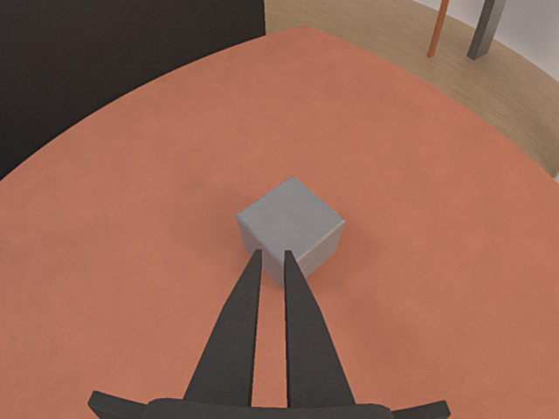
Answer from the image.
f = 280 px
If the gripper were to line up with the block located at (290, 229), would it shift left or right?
Hmm, right.
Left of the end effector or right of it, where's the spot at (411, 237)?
Right!
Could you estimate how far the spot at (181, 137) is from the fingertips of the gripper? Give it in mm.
222 mm in a straight line.
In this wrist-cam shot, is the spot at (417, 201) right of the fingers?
yes
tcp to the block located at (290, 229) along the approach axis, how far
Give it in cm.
3.3 cm ahead.
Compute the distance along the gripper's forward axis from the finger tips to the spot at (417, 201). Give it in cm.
10.8 cm or so.
